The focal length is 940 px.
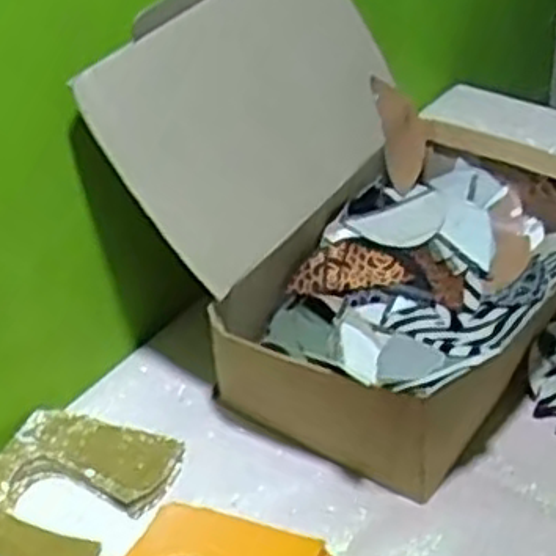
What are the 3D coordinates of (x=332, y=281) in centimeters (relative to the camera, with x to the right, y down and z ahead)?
(4.6, 0.4, 79.1)

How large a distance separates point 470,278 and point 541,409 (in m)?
0.128

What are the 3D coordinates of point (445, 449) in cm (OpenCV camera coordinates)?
(11.7, 12.0, 64.6)

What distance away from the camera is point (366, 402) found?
2.057 feet

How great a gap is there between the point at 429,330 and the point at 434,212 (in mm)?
139

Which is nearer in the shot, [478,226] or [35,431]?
[35,431]

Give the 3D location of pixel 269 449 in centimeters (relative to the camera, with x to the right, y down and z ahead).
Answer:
(-0.7, 13.3, 72.0)

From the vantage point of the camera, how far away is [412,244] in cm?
81.4

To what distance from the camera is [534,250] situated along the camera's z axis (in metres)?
0.818

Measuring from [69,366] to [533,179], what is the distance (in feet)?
1.418

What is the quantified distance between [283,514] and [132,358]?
0.211m

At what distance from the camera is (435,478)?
0.661 m

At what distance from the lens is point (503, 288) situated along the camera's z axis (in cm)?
76.5

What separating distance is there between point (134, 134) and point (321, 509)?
0.303 m

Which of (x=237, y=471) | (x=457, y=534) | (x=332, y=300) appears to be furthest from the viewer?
(x=332, y=300)

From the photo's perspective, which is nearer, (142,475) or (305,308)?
(142,475)

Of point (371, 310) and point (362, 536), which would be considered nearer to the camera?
point (362, 536)

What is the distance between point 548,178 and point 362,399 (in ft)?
1.005

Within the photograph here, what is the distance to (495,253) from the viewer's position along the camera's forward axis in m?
0.812

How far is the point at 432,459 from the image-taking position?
0.650 meters

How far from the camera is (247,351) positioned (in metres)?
0.673

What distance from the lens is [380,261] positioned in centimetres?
79.3

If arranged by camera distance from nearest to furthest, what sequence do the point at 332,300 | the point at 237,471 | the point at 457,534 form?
1. the point at 457,534
2. the point at 237,471
3. the point at 332,300
